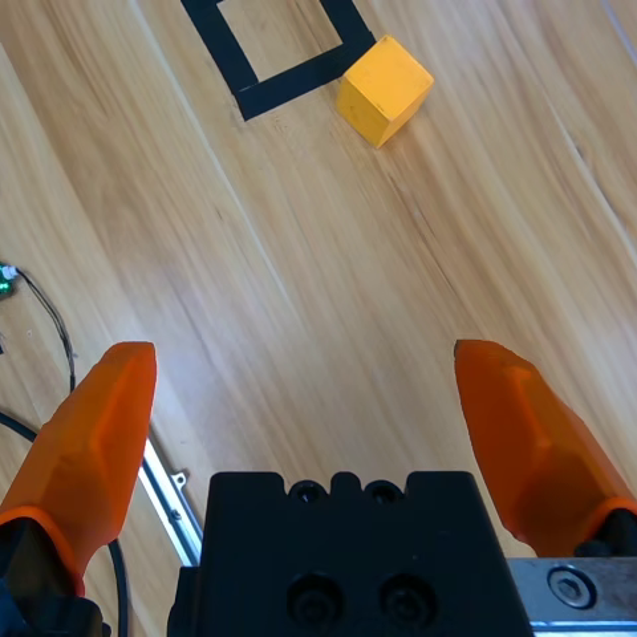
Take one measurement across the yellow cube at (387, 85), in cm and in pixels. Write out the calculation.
Physical size ≈ 5.4 cm
Edge pixels: (349, 124), (415, 58)
Size in the image = √((415 − 349)² + (124 − 58)²) = 93 px
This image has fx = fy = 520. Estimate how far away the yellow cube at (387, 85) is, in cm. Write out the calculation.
Distance from the camera = focal length × physical size ÷ size in the image = 520 × 5.4 ÷ 93 = 30.2 cm
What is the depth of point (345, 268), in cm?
33.6
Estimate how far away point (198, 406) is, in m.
0.328
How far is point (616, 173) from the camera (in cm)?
34.4
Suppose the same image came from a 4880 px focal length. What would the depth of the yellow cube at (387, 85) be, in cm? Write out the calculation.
Distance from the camera = focal length × physical size ÷ size in the image = 4880 × 5.4 ÷ 93 = 283.4 cm
